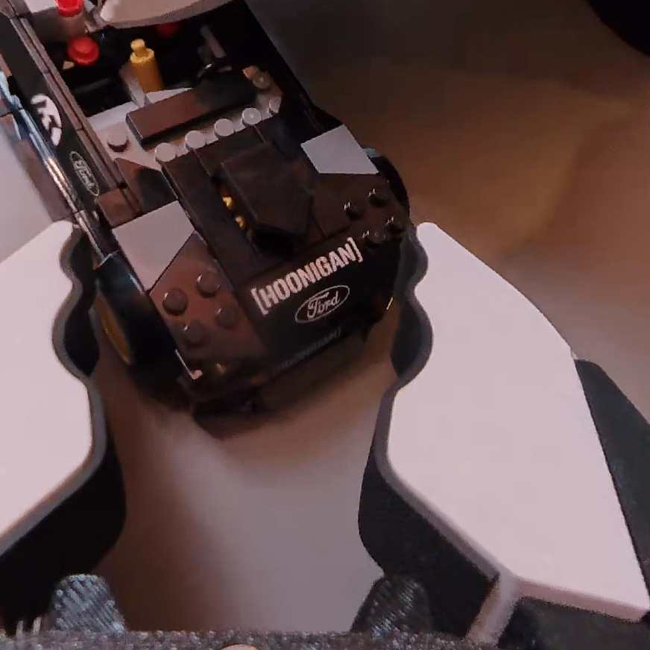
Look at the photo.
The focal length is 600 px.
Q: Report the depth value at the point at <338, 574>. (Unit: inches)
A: 6 inches.
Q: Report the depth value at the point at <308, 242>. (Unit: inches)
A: 5 inches.
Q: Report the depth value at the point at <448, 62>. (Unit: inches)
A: 8 inches.
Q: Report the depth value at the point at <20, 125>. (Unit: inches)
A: 5 inches.
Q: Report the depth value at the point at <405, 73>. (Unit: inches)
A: 8 inches.
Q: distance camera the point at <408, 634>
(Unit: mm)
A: 60 millimetres.
